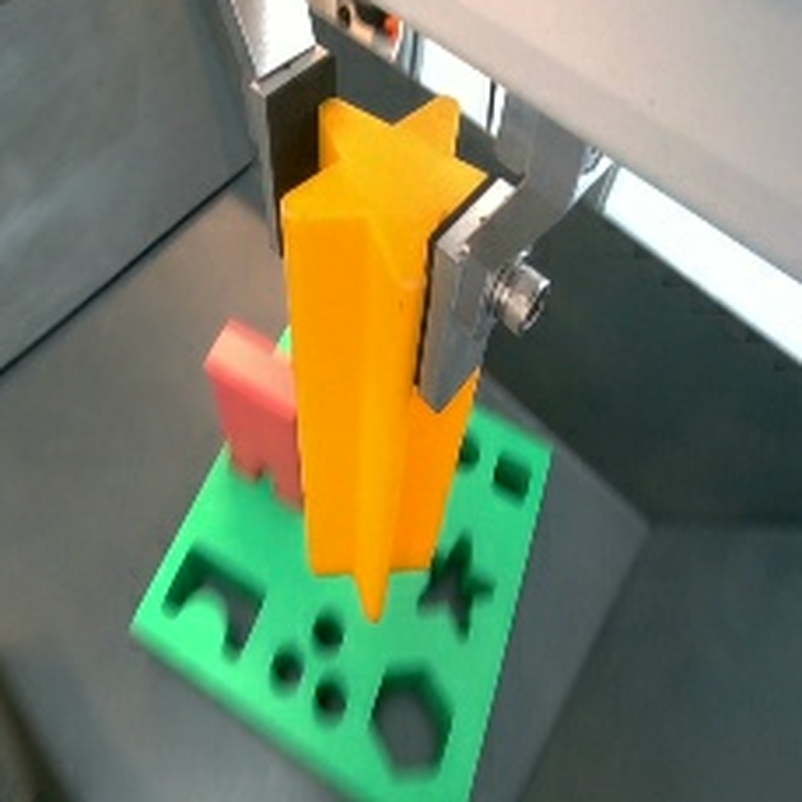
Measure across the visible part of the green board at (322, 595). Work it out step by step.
True size ≈ 23.8 cm
Opposite edges: (165, 557), (505, 640)
Size in the image = √((505 - 165)² + (640 - 557)²) = 350 px
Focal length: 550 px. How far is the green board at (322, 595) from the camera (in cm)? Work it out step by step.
Depth = focal length × true size / size in the image = 550 × 23.8 / 350 = 37.4 cm
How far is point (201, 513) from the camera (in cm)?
39.9
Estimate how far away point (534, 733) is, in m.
0.39
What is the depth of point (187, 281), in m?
0.55
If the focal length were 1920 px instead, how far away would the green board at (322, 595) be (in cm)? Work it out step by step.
Depth = focal length × true size / size in the image = 1920 × 23.8 / 350 = 130.6 cm
